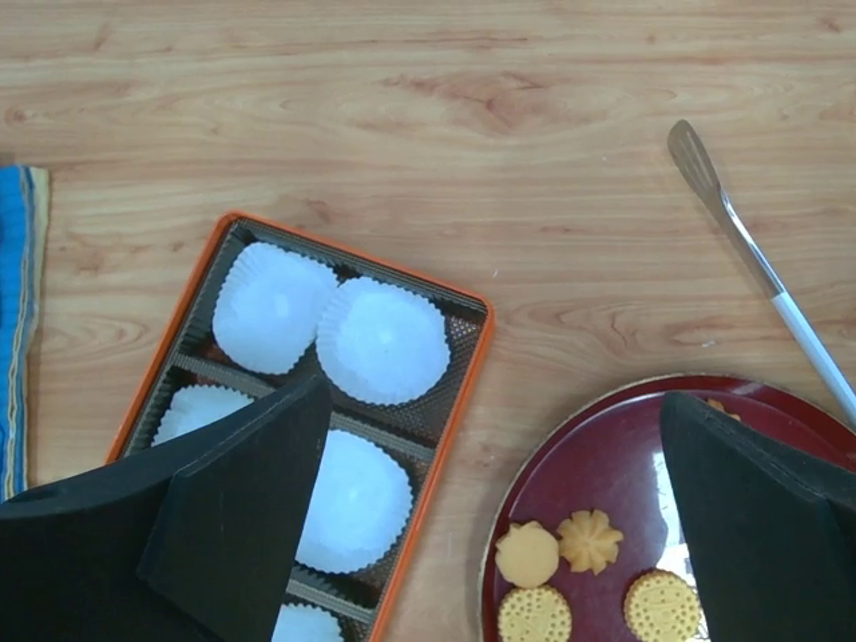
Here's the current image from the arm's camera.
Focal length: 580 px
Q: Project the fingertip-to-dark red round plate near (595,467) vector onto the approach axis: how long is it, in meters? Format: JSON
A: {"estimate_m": 0.104}
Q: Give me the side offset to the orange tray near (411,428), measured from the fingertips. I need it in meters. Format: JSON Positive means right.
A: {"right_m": -0.059}
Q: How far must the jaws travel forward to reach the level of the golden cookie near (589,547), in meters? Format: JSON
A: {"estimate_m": 0.054}
